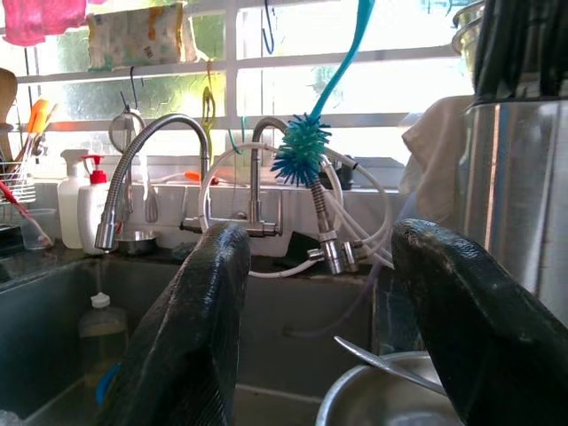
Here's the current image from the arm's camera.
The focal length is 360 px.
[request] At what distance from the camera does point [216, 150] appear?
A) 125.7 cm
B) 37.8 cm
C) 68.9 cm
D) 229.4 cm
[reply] C
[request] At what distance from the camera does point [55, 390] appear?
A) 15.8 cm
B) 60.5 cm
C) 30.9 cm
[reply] B
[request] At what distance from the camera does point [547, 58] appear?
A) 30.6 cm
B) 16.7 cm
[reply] A
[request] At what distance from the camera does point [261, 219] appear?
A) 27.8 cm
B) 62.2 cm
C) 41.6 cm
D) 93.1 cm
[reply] B
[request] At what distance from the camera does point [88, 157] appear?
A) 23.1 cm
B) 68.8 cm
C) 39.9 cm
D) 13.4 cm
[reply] B
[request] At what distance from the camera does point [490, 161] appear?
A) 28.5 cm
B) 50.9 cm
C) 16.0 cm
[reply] A
